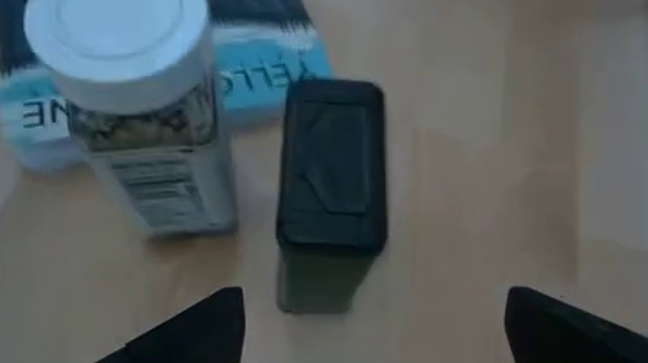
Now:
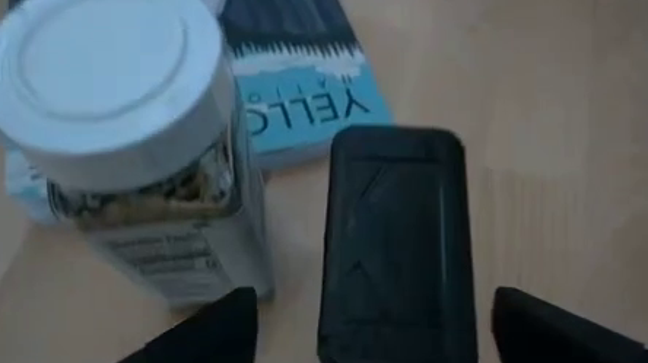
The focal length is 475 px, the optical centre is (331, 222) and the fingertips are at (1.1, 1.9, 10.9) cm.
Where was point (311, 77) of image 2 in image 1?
[271, 50]
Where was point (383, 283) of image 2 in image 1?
[322, 188]
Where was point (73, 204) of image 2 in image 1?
[89, 128]
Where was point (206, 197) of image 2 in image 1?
[191, 127]
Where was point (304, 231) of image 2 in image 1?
[260, 180]
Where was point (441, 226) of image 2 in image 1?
[364, 150]
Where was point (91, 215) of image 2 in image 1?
[103, 137]
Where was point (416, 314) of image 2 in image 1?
[345, 207]
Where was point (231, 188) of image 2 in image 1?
[210, 122]
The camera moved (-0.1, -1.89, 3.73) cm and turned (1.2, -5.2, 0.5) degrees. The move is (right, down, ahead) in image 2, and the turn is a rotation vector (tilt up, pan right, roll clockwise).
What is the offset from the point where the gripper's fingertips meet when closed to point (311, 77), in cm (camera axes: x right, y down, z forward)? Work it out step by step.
Match in image 1: (271, 50)
Lens distortion: small
With the camera's turn undone = (271, 50) rotated by (-1.2, 5.2, -0.5) degrees = (313, 63)
Disparity in y = 63 - 77 = -14 px
Pixels from centre = 63 - 222 = -159 px
Depth = (focal length × move down - pixels from centre × move ahead) / disparity = (475 × (-1.89) - (-159) × 3.73) / (-14) = (-897.75 - (-593.07)) / (-14) = -304.68 / (-14) = 21.8 cm
Right of the camera = (x - centre x) × depth / focal length = (311 - 331) × 21.8 / 475 = -0.9 cm
Down from the camera = (y - centre y) × depth / focal length = (77 - 222) × 21.8 / 475 = -6.7 cm
Offset = (right, down, depth) - fingertips = (-0.9, -6.7, 21.8) - (1.1, 1.9, 10.9) = (-2.0, -8.6, 10.9) cm
Between the fingers? no
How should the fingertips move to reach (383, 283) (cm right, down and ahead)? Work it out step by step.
Match in image 1: (322, 188)
Lens distortion: small
With the camera's turn undone = (322, 188) rotated by (-1.2, 5.2, -0.5) degrees = (365, 198)
Disparity in y = 198 - 283 = -85 px
Pixels from centre = 198 - 222 = -24 px
Depth = (focal length × move down - pixels from centre × move ahead) / disparity = (475 × (-1.89) - (-24) × 3.73) / (-85) = (-897.75 - (-89.52)) / (-85) = -808.23 / (-85) = 9.5 cm
Right of the camera = (x - centre x) × depth / focal length = (383 - 331) × 9.5 / 475 = 1.0 cm
Down from the camera = (y - centre y) × depth / focal length = (283 - 222) × 9.5 / 475 = 1.2 cm
Offset = (right, down, depth) - fingertips = (1.0, 1.2, 9.5) - (1.1, 1.9, 10.9) = (-0.1, -0.7, -1.4) cm
Between the fingers? maybe
